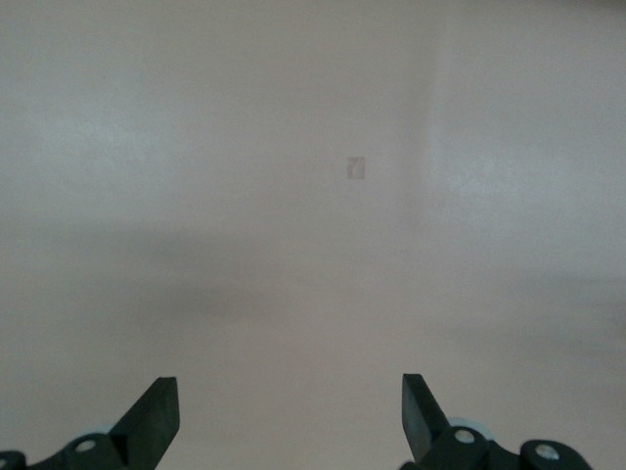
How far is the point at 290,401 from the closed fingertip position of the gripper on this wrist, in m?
0.42

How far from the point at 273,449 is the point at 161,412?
1.602 ft

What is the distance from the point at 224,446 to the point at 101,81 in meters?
0.55

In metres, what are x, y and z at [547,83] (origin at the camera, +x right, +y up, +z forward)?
(0.308, 0.207, 0.500)

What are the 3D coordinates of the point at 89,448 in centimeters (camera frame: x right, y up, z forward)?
(-6.1, -5.7, 10.2)

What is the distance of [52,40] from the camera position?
51.1 cm

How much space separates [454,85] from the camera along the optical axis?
19.84 inches

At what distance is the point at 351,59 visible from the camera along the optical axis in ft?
1.65

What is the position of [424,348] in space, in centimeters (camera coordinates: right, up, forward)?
(15.3, -15.4, 53.6)

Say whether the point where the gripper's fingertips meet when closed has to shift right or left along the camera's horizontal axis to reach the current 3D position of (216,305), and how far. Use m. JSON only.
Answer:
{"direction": "left", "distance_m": 0.131}

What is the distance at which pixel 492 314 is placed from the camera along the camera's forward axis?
1.738ft

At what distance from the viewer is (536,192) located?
514 millimetres

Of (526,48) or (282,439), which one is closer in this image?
(526,48)

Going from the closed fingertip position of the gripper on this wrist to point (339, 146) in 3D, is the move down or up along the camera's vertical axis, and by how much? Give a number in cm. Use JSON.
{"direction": "up", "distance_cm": 18.8}

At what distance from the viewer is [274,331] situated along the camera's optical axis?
53.9 centimetres

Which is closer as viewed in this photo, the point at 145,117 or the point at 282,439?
the point at 145,117

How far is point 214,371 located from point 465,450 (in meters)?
0.50

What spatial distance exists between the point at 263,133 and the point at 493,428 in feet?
1.74

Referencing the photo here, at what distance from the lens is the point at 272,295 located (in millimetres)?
535

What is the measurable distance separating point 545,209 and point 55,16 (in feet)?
2.34

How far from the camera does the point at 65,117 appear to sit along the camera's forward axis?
0.52 metres

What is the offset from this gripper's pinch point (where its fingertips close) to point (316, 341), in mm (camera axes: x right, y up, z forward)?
(11, -83, 375)

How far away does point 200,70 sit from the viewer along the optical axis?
1.673 feet

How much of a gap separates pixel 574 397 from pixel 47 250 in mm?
782

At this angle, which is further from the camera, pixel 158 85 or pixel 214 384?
pixel 214 384
